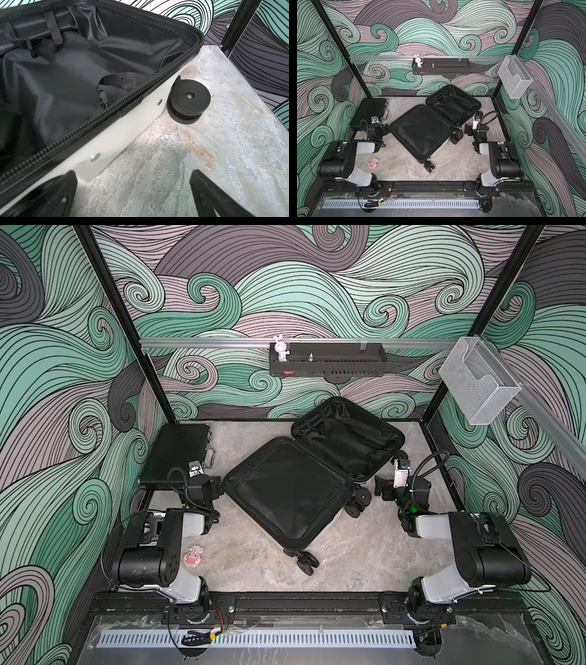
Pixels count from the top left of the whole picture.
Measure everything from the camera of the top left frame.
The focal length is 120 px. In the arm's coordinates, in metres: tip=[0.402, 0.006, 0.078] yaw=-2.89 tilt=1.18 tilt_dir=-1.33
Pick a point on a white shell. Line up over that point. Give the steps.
White shell: at (110, 135)
Where the gripper would land: (129, 193)
Error right in the image ≈ -0.021 m
Error up in the image ≈ 0.038 m
Image right, in the arm's axes = (cos(yaw), sin(yaw)) = (cos(-2.89), sin(-2.89)) = (-0.969, -0.249)
Image up, in the arm's axes = (-sin(yaw), cos(yaw)) = (0.249, -0.969)
Move = error right · image right + error up · image up = -0.021 · (-0.969, -0.249) + 0.038 · (0.249, -0.969) = (0.030, -0.032) m
Goal = tip + move = (0.402, 0.006) + (0.030, -0.032) = (0.432, -0.026) m
Length of the move = √(0.030² + (-0.032)²) = 0.044 m
Lined up before moving (within 0.02 m)? 0.044 ≥ 0.02, so no
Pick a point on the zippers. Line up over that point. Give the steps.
Zippers: at (74, 131)
Where the gripper would land: (129, 193)
Error right in the image ≈ -0.041 m
Error up in the image ≈ 0.022 m
Image right, in the arm's axes = (cos(yaw), sin(yaw)) = (cos(-2.89), sin(-2.89)) = (-0.969, -0.249)
Image up, in the arm's axes = (-sin(yaw), cos(yaw)) = (0.249, -0.969)
Move = error right · image right + error up · image up = -0.041 · (-0.969, -0.249) + 0.022 · (0.249, -0.969) = (0.045, -0.011) m
Goal = tip + move = (0.402, 0.006) + (0.045, -0.011) = (0.447, -0.005) m
Length of the move = √(0.045² + (-0.011)²) = 0.046 m
Lined up before moving (within 0.02 m)? 0.046 ≥ 0.02, so no
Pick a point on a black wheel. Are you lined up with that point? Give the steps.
Black wheel: at (188, 101)
Where the gripper would land: (129, 193)
Error right in the image ≈ 0.091 m
Error up in the image ≈ 0.108 m
Image right, in the arm's axes = (cos(yaw), sin(yaw)) = (cos(-2.89), sin(-2.89)) = (-0.969, -0.249)
Image up, in the arm's axes = (-sin(yaw), cos(yaw)) = (0.249, -0.969)
Move = error right · image right + error up · image up = 0.091 · (-0.969, -0.249) + 0.108 · (0.249, -0.969) = (-0.061, -0.127) m
Goal = tip + move = (0.402, 0.006) + (-0.061, -0.127) = (0.341, -0.121) m
Length of the move = √((-0.061)² + (-0.127)²) = 0.141 m
Lined up (within 0.02 m)? 0.141 ≥ 0.02, so no
